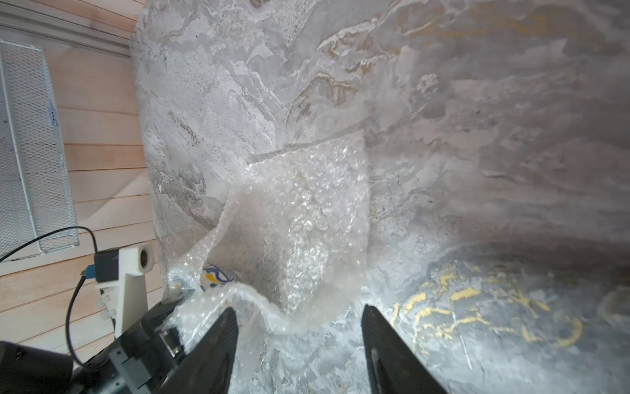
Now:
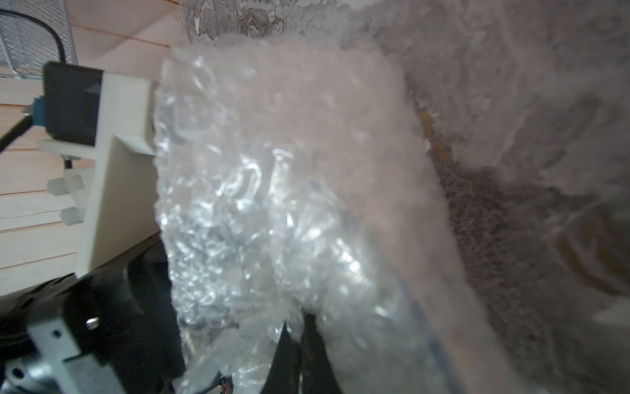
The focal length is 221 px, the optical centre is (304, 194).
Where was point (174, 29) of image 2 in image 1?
[146, 185]
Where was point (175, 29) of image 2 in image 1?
[147, 185]
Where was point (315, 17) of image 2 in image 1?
[216, 203]
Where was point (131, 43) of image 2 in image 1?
[115, 203]
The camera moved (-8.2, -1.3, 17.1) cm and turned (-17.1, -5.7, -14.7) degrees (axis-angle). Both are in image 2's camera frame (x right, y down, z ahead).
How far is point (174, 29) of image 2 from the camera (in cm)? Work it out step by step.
In image 1: (146, 185)
Lens distortion: small, but non-square pixels can throw off triangulation
Depth ≈ 40.1 cm
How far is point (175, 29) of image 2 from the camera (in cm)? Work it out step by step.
In image 1: (147, 185)
Lens distortion: small, but non-square pixels can throw off triangulation
Depth ≈ 40.1 cm
